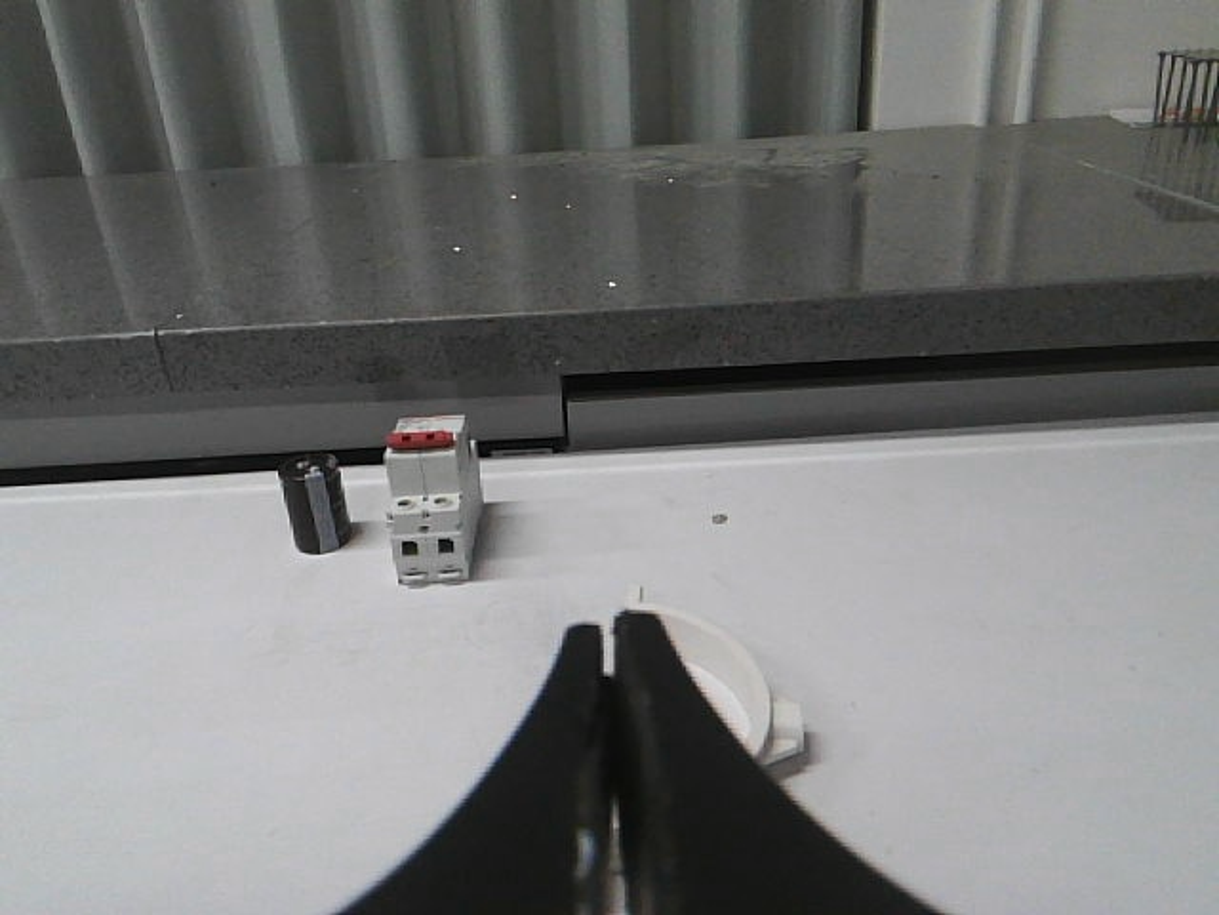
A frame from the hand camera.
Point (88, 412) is 4 cm above the table.
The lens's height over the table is 26 cm.
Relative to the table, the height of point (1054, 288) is 9 cm.
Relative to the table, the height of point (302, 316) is 9 cm.
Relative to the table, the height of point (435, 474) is 5 cm.
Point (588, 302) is 9 cm above the table.
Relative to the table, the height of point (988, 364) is 4 cm.
